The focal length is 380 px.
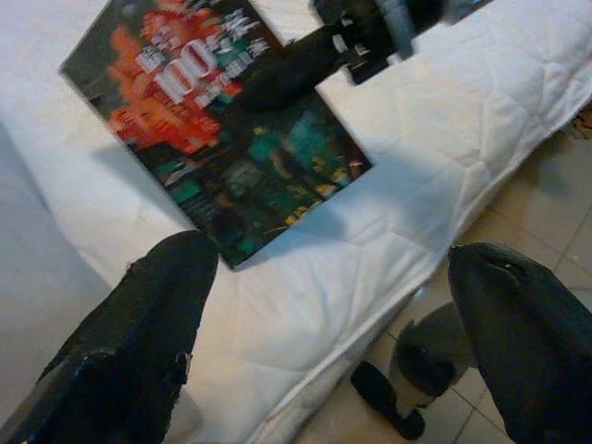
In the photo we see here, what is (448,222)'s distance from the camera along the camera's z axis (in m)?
0.445

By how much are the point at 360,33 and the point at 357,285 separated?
22.0 cm

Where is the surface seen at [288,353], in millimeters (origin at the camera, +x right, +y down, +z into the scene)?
(-14, 110, 320)

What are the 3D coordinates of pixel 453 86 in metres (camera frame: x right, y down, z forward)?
(0.204, -0.188, 0.513)

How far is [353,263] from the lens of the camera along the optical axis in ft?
1.204

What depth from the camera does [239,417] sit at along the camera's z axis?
291mm

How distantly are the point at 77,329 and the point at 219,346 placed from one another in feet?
0.802

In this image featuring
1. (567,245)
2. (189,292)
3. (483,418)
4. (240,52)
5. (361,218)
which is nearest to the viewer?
(189,292)

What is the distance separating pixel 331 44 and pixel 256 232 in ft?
0.486

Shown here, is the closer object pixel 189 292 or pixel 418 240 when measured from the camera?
pixel 189 292

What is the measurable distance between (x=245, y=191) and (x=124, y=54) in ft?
0.430

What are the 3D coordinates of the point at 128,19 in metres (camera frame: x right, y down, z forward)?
(-0.123, -0.142, 0.259)

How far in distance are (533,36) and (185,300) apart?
29.86 inches

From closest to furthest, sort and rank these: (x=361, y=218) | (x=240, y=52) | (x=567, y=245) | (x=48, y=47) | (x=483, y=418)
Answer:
(x=240, y=52) → (x=361, y=218) → (x=48, y=47) → (x=483, y=418) → (x=567, y=245)

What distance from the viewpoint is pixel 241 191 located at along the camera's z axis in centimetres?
29.2

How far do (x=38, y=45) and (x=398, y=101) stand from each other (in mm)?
450

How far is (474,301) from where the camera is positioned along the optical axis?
0.293 ft

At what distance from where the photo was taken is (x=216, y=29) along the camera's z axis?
0.253 metres

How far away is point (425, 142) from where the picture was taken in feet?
1.481

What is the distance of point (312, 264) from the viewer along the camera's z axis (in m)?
0.346

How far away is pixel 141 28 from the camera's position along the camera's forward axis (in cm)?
26.0

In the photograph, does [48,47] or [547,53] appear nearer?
[48,47]

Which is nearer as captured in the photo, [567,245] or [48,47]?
[48,47]
